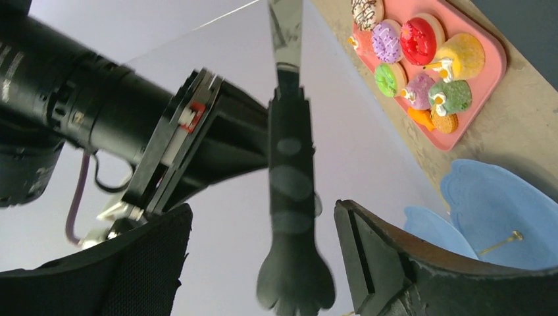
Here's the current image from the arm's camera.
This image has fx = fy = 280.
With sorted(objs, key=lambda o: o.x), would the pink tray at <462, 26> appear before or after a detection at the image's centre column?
After
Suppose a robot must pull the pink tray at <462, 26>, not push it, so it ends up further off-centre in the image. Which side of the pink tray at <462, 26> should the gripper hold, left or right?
Right
